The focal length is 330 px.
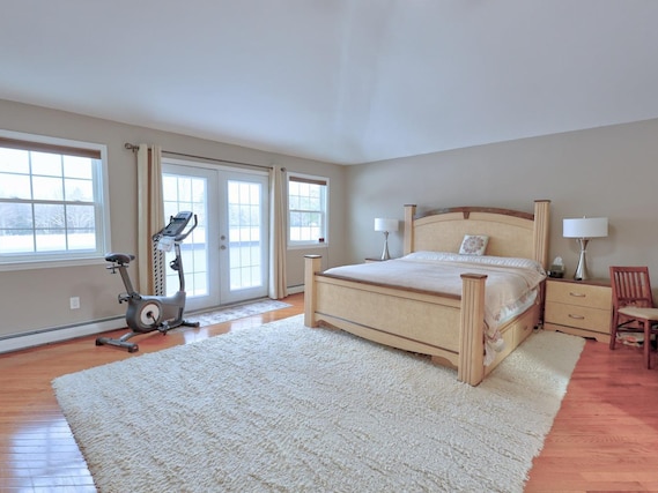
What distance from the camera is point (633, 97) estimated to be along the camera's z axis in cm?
315

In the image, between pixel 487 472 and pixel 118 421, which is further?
pixel 118 421

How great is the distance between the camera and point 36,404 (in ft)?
7.53

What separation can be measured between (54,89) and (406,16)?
314 cm

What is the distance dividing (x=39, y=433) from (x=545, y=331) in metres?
4.51

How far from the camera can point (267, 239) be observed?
206 inches

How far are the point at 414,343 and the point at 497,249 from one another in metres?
2.25

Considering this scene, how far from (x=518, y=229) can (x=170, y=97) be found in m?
4.32

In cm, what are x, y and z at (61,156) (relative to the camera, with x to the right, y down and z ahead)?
(-274, -93, 343)

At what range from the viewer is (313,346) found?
3230 millimetres

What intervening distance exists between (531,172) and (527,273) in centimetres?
144

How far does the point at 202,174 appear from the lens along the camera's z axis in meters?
4.47

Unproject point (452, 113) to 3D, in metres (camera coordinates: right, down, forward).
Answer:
(1.47, -1.57, 3.89)

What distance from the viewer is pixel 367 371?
107 inches

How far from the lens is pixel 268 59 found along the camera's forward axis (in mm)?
3004

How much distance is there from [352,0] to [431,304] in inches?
96.6

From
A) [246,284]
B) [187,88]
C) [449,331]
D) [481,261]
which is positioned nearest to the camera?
[449,331]

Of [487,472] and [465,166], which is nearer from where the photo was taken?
[487,472]

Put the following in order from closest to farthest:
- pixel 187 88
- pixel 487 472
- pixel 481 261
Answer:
pixel 487 472 < pixel 187 88 < pixel 481 261

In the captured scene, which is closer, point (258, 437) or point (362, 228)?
point (258, 437)

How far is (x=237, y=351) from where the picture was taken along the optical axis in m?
3.14

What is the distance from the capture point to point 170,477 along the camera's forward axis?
5.30 feet

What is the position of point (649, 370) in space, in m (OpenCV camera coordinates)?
(2.70, 1.04, 2.75)
